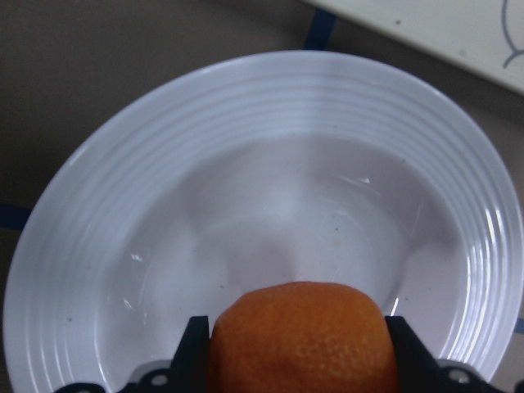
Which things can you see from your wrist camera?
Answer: I can see a rounded orange object between dark gripper fingers, a white plate with a ridged rim, a dark surface with blue stripes, and part of a white item in the top right corner.
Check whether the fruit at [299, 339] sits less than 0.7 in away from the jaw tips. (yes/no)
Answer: No
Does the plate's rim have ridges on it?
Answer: Yes, the rim has ring-shaped ridges.
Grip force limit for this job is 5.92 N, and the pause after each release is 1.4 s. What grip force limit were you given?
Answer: 5.92 N
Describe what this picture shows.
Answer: A gripper with dark fingers is holding a rounded orange object over or near a white ridged plate that sits on a dark surface with blue stripes.
